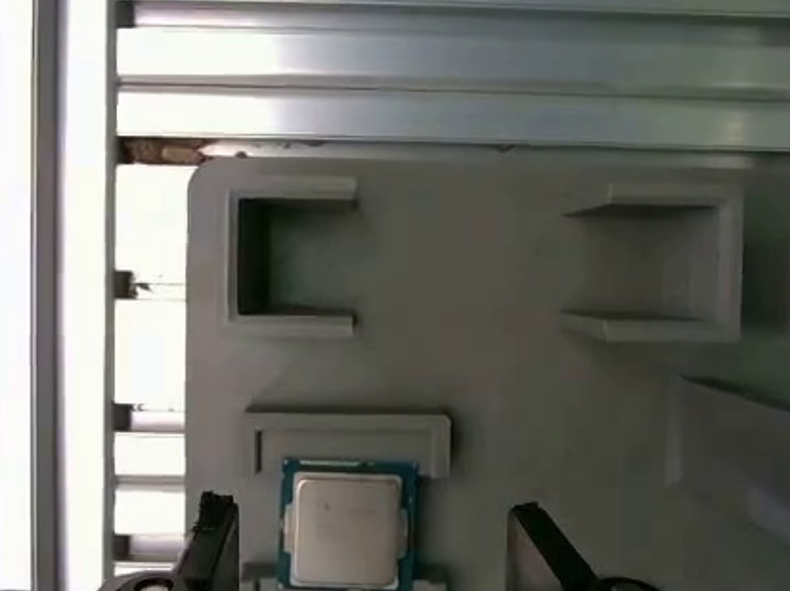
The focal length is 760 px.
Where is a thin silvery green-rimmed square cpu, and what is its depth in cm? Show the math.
Location: (343, 511)
Opposite edges: (281, 522), (411, 528)
Size in pixels = √((411 - 281)² + (528 - 522)²) = 130 px
Physical size ≈ 3.6 cm
Depth = focal length × physical size / size in pixels = 760 × 3.6 / 130 = 21.0 cm
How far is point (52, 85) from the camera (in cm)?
22.6
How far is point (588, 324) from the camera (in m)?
0.196
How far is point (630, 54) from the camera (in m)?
0.225
